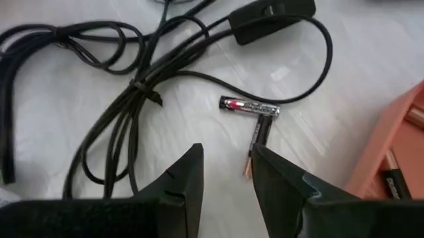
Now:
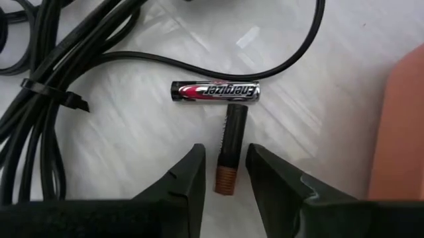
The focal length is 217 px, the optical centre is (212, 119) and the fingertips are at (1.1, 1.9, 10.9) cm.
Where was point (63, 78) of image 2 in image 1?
[154, 81]
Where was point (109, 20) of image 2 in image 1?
[188, 50]
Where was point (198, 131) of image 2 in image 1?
[233, 132]
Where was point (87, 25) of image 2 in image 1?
[175, 51]
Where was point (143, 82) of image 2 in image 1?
[200, 93]
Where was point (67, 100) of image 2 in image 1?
[153, 96]
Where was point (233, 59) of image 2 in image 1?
[264, 88]
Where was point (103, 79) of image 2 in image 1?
[174, 87]
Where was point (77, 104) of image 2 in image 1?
[157, 99]
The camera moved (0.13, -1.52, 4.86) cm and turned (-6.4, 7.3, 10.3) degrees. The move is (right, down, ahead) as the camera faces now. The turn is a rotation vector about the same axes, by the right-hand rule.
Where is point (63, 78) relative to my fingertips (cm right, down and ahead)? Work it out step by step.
In image 1: (154, 81)
Lens distortion: small
Corrected for the turn = (154, 81) rotated by (6.4, -7.3, -10.3) degrees = (113, 68)
Parallax in x = 113 − 63 = 50 px
Pixels from centre = 113 − 212 = -99 px
Depth = (focal length × move right − pixels from centre × move ahead) ÷ parallax = (217 × 0.13 − (-99) × 4.86) ÷ 50 = (28.21 − (-481.14)) ÷ 50 = 509.35 ÷ 50 = 10.2 cm
Right of the camera = (x − centre x) × depth ÷ focal length = (63 − 212) × 10.2 ÷ 217 = -7.0 cm
Down from the camera = (y − centre y) × depth ÷ focal length = (78 − 119) × 10.2 ÷ 217 = -1.9 cm
From the fingertips = (right, down, depth) − fingertips = (-7.0, -1.9, 10.2) − (1.1, 1.9, 10.9) = (-8.1, -3.8, -0.7) cm
Between the fingers? no
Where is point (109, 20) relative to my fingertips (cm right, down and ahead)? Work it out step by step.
In image 1: (188, 50)
Lens distortion: small
Corrected for the turn = (188, 50) rotated by (6.4, -7.3, -10.3) degrees = (143, 28)
Parallax in x = 143 − 109 = 34 px
Pixels from centre = 143 − 212 = -69 px
Depth = (focal length × move right − pixels from centre × move ahead) ÷ parallax = (217 × 0.13 − (-69) × 4.86) ÷ 34 = (28.21 − (-335.34)) ÷ 34 = 363.55 ÷ 34 = 10.7 cm
Right of the camera = (x − centre x) × depth ÷ focal length = (109 − 212) × 10.7 ÷ 217 = -5.1 cm
Down from the camera = (y − centre y) × depth ÷ focal length = (20 − 119) × 10.7 ÷ 217 = -4.9 cm
From the fingertips = (right, down, depth) − fingertips = (-5.1, -4.9, 10.7) − (1.1, 1.9, 10.9) = (-6.2, -6.8, -0.2) cm
Between the fingers? no
